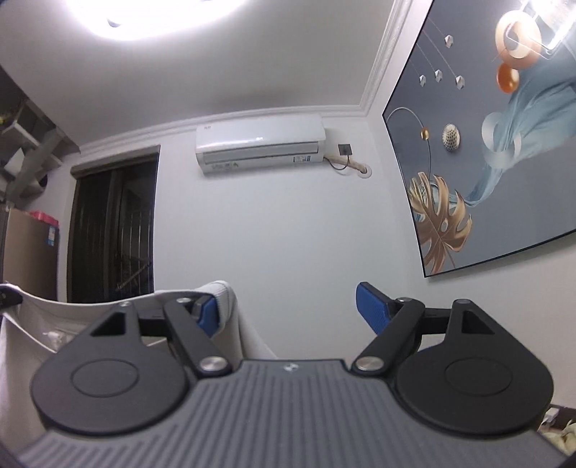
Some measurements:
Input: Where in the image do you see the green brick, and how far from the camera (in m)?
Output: No green brick in view, so I can't say.
Input: between the spot at (x=456, y=267) and the spot at (x=241, y=82) which is further from camera
Reply in plain English.
Output: I think the spot at (x=241, y=82).
Input: Which is the more distant of the spot at (x=261, y=248) and the spot at (x=449, y=82)? Reply in plain English.
Output: The spot at (x=261, y=248), it's more distant.
Input: Where in the image do you see a large painting, and how far from the camera (in m)?
Output: (x=497, y=158), 0.66 metres
Input: Give me the depth of the air conditioner @ (x=259, y=148). Reply in plain English.
Output: Looks like 1.56 metres.
